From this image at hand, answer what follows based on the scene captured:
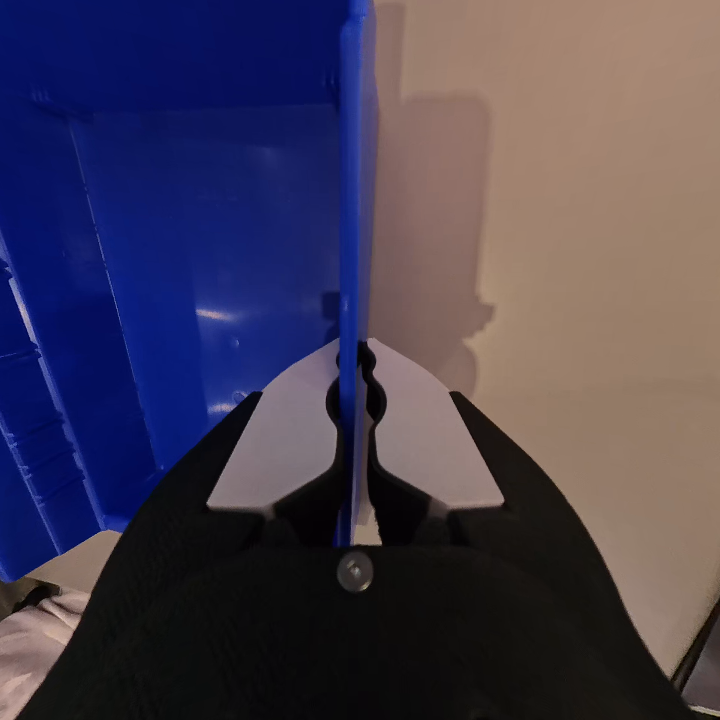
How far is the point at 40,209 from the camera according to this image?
0.176 metres

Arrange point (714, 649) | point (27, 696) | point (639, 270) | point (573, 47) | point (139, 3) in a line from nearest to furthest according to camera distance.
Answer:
point (139, 3)
point (573, 47)
point (639, 270)
point (714, 649)
point (27, 696)

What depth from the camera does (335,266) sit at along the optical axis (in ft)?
0.575

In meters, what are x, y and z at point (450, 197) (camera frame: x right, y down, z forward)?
(0.047, -0.083, 0.155)

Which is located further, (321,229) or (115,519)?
(115,519)

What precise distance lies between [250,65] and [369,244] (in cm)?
8.8

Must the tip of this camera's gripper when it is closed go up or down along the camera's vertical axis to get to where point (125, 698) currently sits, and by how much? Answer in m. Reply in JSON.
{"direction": "down", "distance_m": 0.049}

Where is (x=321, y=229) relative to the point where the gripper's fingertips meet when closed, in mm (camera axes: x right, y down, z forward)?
(-21, -67, 24)

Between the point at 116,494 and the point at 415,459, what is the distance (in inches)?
10.91

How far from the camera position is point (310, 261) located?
0.177 metres

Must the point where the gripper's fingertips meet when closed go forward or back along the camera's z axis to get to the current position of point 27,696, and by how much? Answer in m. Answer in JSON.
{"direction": "forward", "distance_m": 0.239}

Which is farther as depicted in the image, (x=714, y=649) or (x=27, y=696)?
(x=27, y=696)

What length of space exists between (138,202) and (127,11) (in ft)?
0.326

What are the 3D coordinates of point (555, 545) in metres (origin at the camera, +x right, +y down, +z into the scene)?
(0.037, 0.035, 0.057)

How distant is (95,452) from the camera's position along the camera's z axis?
0.734 ft

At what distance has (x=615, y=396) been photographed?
0.562 feet

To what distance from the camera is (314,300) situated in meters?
0.185

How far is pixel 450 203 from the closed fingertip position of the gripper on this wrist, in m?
0.089

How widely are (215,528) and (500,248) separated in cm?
16.9

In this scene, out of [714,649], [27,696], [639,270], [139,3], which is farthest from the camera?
[27,696]

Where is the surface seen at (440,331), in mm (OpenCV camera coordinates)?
(48, -17, 180)

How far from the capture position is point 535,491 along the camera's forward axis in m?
0.067

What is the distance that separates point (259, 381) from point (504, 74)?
21.3 cm

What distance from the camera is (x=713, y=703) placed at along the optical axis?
0.246 metres

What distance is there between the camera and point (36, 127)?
167 mm

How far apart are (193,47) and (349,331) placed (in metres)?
0.137
